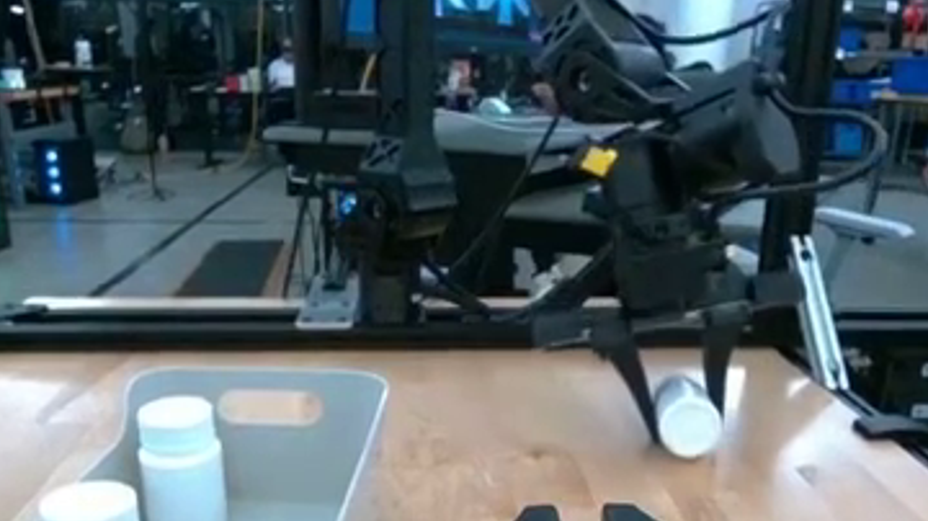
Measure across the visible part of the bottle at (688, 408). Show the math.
Real span ≈ 5.8 cm
Endpoints: (684, 374), (694, 458)
Span in pixels = √((694 - 684)² + (458 - 374)²) = 85 px
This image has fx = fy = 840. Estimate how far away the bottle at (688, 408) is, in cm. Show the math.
Depth = focal length × real span / span in pixels = 840 × 5.8 / 85 = 57.3 cm
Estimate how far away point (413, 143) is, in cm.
70.2
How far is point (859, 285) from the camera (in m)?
3.301
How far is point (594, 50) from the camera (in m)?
0.549
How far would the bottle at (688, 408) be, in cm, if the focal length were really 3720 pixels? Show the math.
Depth = focal length × real span / span in pixels = 3720 × 5.8 / 85 = 253.8 cm
